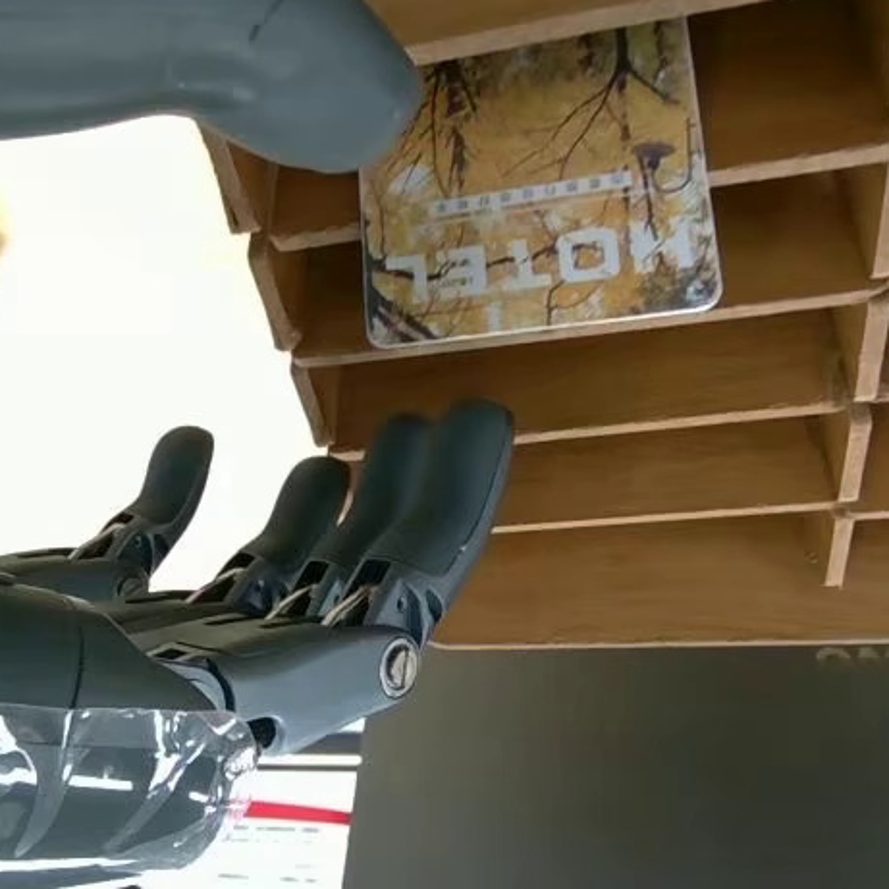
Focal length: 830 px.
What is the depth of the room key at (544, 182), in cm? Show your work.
Actual span ~ 5.3 cm
Endpoints: (362, 205), (704, 162)
Apparent span = sqrt((704 - 362)**2 + (205 - 162)**2) = 345 px
Distance = focal length * actual span / apparent span = 830 * 5.3 / 345 = 12.8 cm
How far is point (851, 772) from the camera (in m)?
0.24
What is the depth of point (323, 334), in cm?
16.1
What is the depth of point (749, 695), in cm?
26.0
